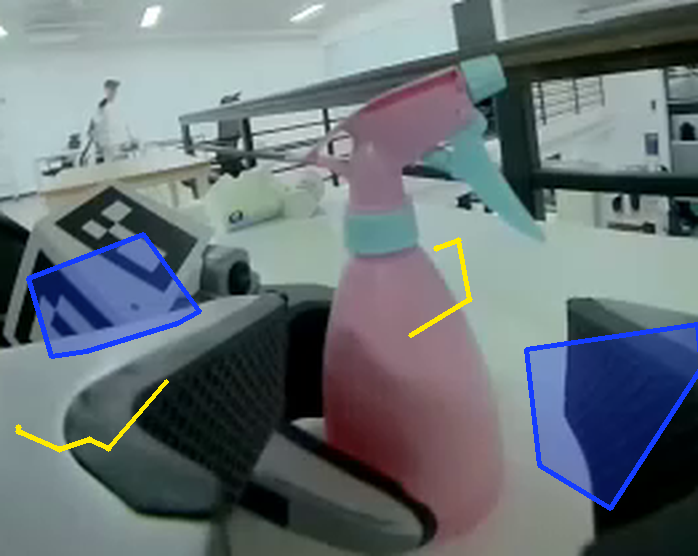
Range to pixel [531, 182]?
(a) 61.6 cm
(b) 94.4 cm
(a)
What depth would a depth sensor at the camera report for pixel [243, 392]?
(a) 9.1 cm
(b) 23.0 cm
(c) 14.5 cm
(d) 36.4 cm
(a)
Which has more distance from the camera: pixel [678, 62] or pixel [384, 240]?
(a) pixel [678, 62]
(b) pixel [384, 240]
(a)
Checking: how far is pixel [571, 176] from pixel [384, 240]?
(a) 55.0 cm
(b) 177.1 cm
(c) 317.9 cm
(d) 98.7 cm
(a)
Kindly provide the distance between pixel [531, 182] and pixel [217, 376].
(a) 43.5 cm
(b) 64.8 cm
(b)
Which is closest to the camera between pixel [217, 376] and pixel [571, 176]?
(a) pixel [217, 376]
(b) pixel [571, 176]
(a)
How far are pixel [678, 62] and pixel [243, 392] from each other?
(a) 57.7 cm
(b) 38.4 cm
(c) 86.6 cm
(a)
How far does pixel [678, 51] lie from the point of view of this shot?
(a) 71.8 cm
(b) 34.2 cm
(b)
